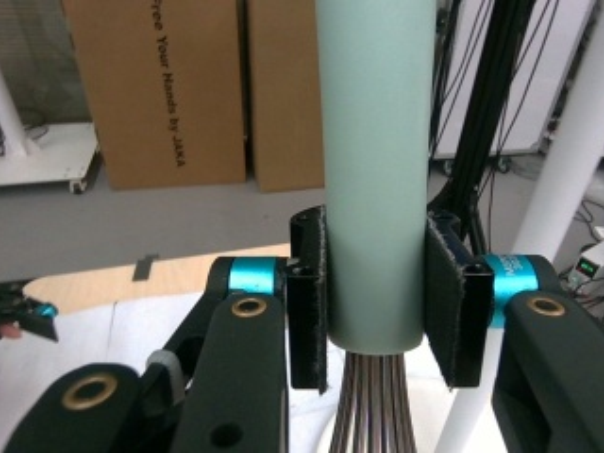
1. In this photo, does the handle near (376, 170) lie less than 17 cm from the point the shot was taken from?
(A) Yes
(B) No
(A)
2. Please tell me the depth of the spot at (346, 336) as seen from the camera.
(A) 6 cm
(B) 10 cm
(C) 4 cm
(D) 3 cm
(B)
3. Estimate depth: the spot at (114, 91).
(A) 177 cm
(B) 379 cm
(A)
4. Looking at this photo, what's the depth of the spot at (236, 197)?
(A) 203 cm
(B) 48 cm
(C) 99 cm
(A)
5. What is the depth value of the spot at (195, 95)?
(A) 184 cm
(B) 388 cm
(A)
